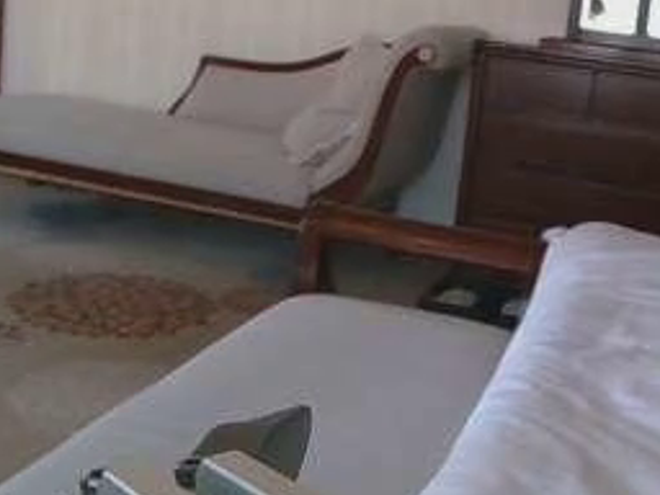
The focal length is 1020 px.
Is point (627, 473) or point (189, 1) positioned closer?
point (627, 473)

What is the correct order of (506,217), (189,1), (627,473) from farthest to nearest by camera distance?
(189,1)
(506,217)
(627,473)

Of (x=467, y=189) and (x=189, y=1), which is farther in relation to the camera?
(x=189, y=1)

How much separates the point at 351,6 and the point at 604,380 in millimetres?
2888

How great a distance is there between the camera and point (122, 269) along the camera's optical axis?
3309 mm

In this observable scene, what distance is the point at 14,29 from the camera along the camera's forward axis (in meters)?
4.282

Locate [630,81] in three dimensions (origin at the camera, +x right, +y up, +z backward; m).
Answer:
(0.932, 0.516, -3.041)

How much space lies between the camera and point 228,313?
2.997m

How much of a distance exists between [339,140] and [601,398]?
7.437ft

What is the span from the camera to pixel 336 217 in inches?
74.93

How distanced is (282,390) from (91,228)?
243.8cm

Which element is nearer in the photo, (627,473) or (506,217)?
(627,473)

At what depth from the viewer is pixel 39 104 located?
3.932 metres

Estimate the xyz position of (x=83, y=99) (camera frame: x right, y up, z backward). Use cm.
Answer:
(-93.4, 57.9, -410.4)

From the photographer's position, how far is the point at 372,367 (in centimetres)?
152.9

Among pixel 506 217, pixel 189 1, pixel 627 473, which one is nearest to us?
pixel 627 473

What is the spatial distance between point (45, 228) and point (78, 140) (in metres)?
0.355

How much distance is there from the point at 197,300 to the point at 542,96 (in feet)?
4.020

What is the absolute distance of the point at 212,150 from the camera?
135.84 inches

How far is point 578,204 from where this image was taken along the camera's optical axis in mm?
3174

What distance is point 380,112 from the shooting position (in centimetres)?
307.1

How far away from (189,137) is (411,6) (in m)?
0.928

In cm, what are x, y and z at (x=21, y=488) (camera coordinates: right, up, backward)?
(-31.1, -24.7, -112.3)
